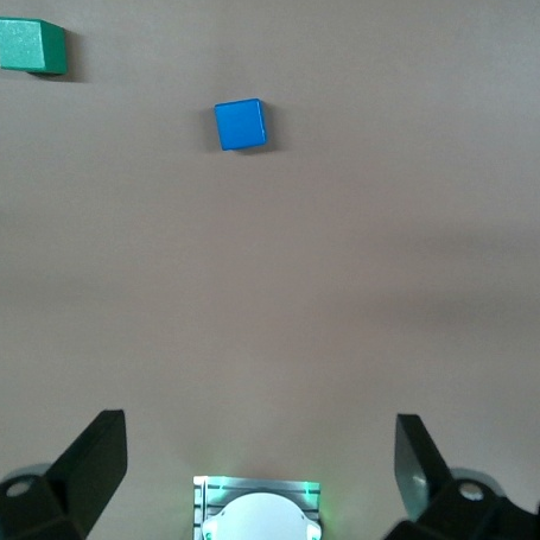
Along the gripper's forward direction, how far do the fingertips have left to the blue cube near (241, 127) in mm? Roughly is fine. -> 356
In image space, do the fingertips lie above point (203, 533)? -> yes
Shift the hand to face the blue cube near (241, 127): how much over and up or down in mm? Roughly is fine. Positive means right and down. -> [-45, -160]
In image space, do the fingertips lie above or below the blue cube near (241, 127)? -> below
